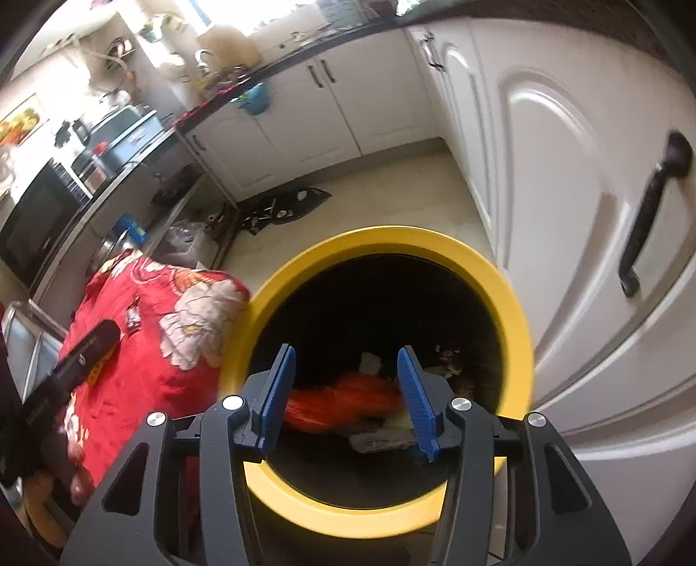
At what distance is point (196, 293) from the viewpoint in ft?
0.795

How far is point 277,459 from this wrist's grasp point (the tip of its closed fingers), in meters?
0.150

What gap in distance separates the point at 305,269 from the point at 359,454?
250 millimetres

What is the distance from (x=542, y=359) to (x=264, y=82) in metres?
1.387

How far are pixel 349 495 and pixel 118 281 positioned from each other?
1.785ft

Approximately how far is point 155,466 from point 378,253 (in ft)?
0.820

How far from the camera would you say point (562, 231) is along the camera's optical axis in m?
0.217

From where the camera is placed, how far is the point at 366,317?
0.334m

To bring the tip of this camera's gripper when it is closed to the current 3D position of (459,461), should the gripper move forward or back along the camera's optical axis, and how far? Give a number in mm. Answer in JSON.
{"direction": "back", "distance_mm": 76}

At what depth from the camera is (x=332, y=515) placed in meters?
0.131

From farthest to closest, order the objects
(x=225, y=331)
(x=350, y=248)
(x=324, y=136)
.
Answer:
(x=324, y=136) → (x=350, y=248) → (x=225, y=331)

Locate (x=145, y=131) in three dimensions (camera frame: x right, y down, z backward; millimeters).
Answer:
(-1061, -821, -932)

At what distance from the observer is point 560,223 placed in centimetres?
21.6

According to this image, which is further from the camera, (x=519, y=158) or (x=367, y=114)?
(x=367, y=114)

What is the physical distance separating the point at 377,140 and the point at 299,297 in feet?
3.850

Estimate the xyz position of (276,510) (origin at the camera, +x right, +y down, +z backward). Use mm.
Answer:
(-51, 162, -138)

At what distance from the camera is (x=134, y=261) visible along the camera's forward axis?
1.425 ft

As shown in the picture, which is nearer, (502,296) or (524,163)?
(502,296)

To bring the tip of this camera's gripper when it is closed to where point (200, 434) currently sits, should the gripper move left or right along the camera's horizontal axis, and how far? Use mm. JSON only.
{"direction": "left", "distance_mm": 42}

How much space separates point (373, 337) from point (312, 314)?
0.332 feet

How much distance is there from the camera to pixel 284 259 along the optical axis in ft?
3.829

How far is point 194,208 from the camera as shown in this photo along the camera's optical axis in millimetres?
1477

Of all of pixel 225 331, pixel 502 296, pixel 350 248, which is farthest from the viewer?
pixel 350 248

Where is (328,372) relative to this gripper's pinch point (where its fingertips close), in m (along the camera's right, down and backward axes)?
(-0.025, 0.080, -0.219)

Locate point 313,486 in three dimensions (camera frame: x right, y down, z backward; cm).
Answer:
(-2.8, 17.5, -18.4)

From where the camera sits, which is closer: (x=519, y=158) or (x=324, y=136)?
(x=519, y=158)

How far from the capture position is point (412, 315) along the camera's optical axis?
313mm
